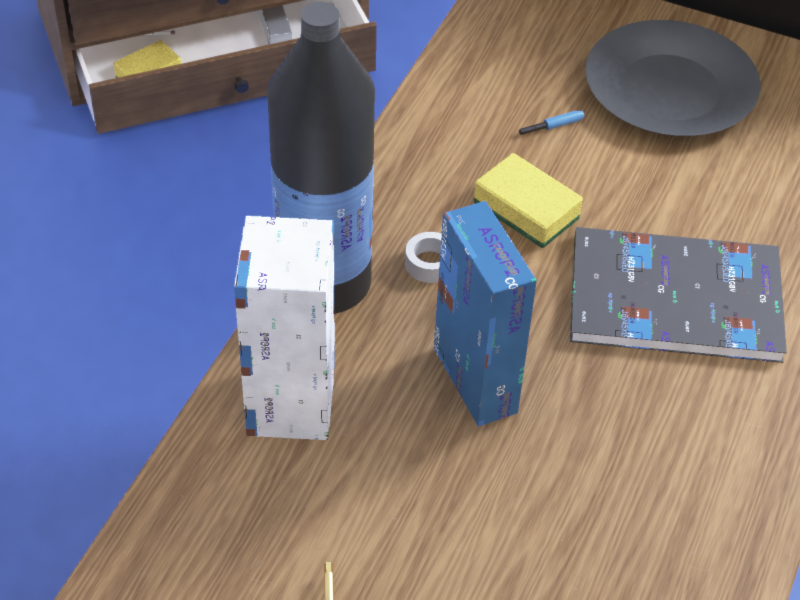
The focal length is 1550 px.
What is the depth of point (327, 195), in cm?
129.6
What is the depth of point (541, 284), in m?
1.444
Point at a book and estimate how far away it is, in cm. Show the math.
Location: (677, 295)
Opposite edges: (572, 284), (782, 304)
Size in pixels = √((782 − 572)² + (304 − 284)²) = 211 px
Real size ≈ 19.2 cm
Depth = focal length × real size ÷ size in pixels = 1550 × 19.2 ÷ 211 = 141.0 cm
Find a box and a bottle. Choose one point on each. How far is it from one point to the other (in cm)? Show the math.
Box: at (286, 326), depth ≈ 120.8 cm
Bottle: at (326, 145), depth ≈ 125.2 cm
Offset across the image ≈ 14.8 cm
Depth offset = 125.2 − 120.8 = 4.4 cm
Total distance = √(offset across the image² + depth offset²) = √(14.8² + 4.4²) = 15.4 cm
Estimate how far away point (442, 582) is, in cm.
123.4
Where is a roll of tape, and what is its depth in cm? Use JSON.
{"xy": [418, 248], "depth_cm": 145.7}
